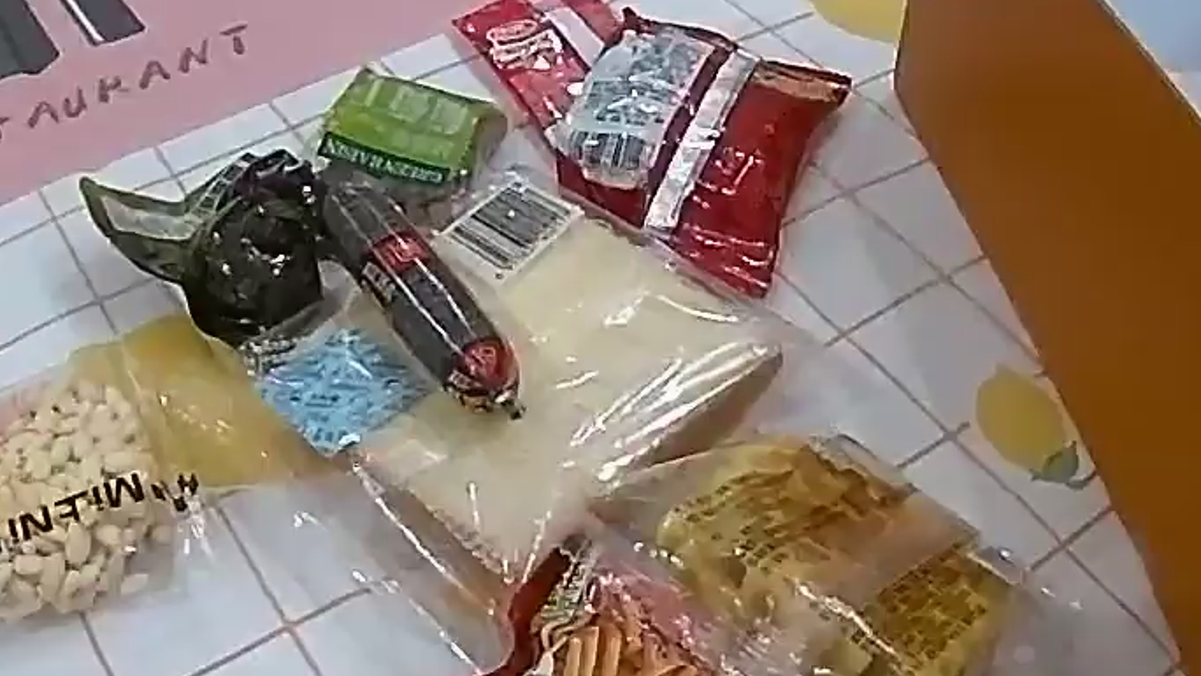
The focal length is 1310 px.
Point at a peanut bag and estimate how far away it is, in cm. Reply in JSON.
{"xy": [34, 525], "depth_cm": 33.7}
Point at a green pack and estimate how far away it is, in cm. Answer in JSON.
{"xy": [411, 125], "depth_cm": 43.8}
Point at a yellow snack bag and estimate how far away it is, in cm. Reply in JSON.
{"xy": [833, 578], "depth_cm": 27.5}
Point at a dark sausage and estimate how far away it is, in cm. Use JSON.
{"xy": [429, 297], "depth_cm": 35.5}
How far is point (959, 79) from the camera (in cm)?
41.0
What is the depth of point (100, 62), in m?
0.517
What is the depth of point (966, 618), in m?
0.276
